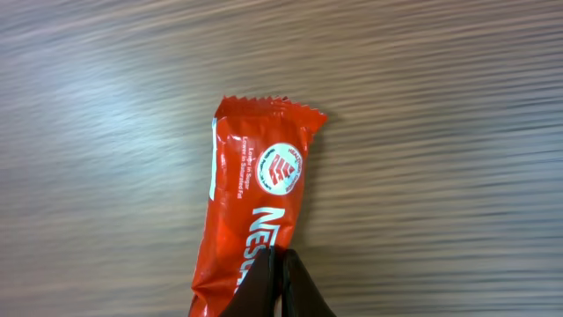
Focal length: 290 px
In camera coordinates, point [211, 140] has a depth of 10 cm.
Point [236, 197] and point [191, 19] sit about 6 cm from each other.
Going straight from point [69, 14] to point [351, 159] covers 11 cm.
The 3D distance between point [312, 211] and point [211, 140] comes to 4 cm.
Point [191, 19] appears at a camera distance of 10 cm.
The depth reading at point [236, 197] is 9 cm.
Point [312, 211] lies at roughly 10 cm from the camera.
